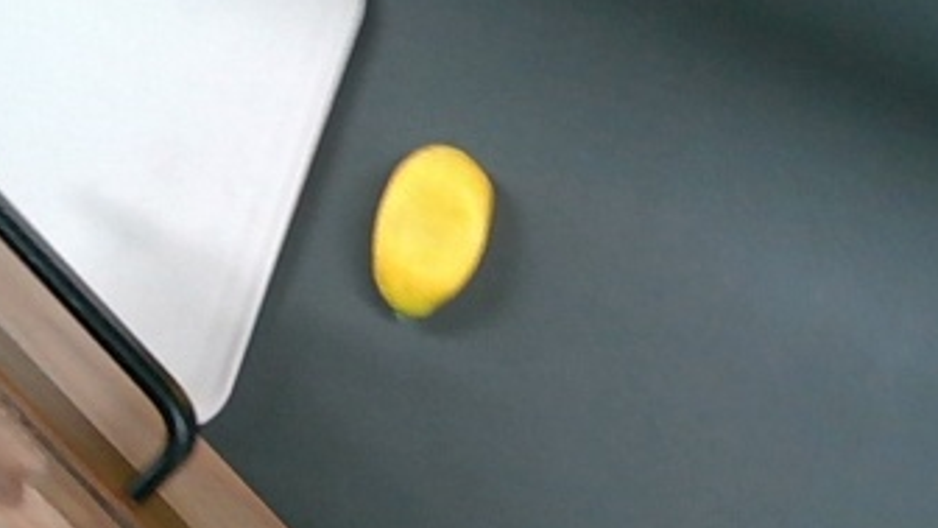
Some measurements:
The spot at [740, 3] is 0.000 metres above the work surface.
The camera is 0.574 metres above the work surface.
